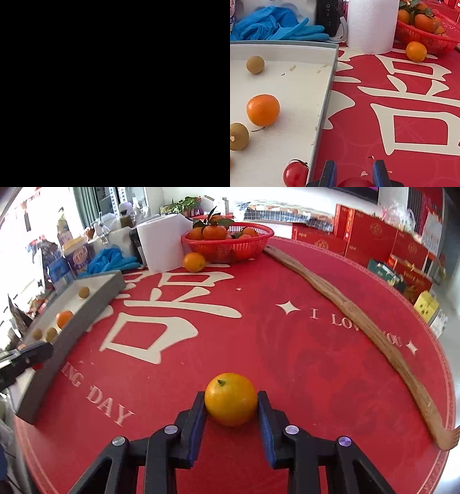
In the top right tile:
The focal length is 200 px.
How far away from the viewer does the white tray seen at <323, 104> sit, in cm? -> 18.0
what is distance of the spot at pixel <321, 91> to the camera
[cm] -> 24.0
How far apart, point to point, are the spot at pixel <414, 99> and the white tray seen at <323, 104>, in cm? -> 12.6
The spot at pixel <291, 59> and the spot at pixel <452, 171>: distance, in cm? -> 25.6
